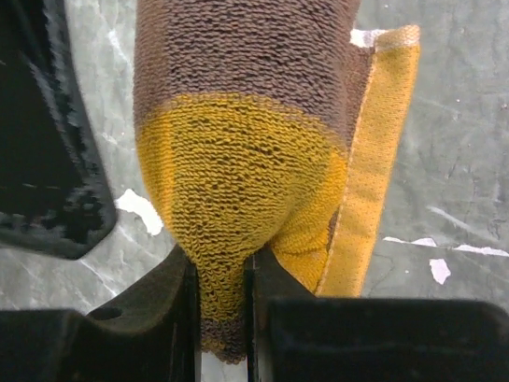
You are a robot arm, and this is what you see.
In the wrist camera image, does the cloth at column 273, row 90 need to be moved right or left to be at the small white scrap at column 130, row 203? left
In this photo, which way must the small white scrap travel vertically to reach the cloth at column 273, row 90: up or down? up
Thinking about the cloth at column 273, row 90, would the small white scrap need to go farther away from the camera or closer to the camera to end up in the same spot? closer
